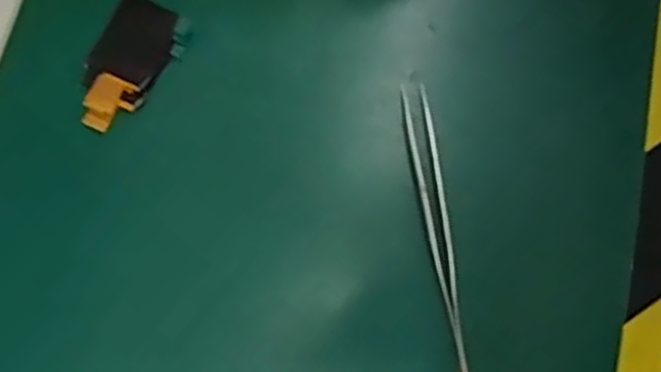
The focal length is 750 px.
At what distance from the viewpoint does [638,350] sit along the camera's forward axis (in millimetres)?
302

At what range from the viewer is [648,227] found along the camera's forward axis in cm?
31.9

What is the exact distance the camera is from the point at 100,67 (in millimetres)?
324

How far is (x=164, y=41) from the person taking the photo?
1.083 feet

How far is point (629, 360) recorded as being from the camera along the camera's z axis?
11.88 inches

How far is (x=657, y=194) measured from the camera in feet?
1.058

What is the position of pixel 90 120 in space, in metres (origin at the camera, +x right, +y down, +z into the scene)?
(-0.102, -0.028, 0.322)

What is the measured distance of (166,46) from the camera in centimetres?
33.0

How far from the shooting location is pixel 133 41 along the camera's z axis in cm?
32.8

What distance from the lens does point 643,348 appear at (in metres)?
0.302
